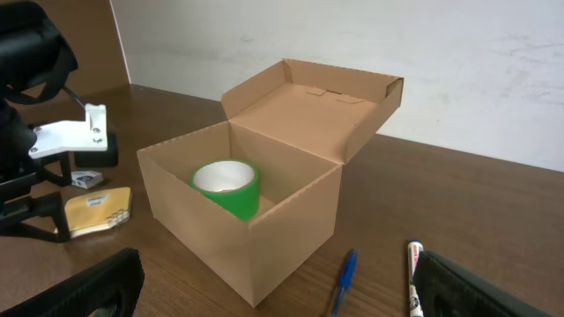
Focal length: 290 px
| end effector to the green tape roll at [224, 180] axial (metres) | 0.268 |
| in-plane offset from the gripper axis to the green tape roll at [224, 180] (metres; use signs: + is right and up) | (-0.076, -0.118) |
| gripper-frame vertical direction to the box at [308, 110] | down |
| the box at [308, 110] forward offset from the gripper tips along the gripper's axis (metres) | 0.323 |
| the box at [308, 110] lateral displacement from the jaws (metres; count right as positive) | 0.039 |
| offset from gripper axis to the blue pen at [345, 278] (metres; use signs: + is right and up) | (0.066, -0.160) |
